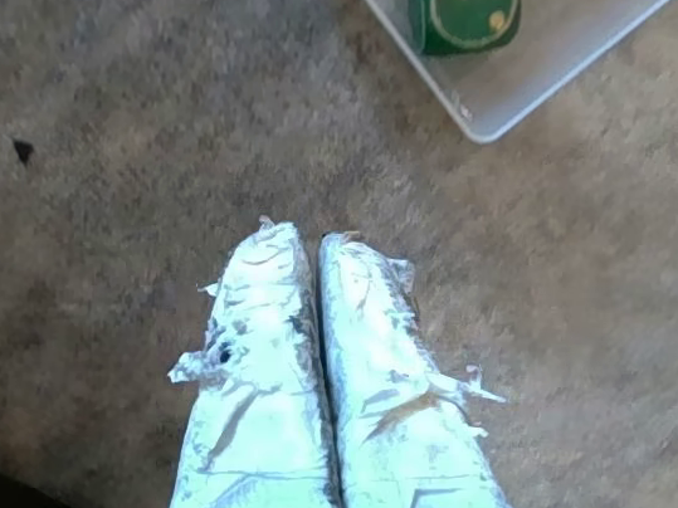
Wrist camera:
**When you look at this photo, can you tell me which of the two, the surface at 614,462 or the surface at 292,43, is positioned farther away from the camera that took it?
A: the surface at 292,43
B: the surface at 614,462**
B: the surface at 614,462

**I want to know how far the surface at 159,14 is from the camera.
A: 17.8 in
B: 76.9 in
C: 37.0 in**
A: 17.8 in

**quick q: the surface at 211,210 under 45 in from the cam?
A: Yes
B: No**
A: Yes

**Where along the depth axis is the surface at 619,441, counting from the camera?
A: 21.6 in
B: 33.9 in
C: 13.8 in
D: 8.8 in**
A: 21.6 in

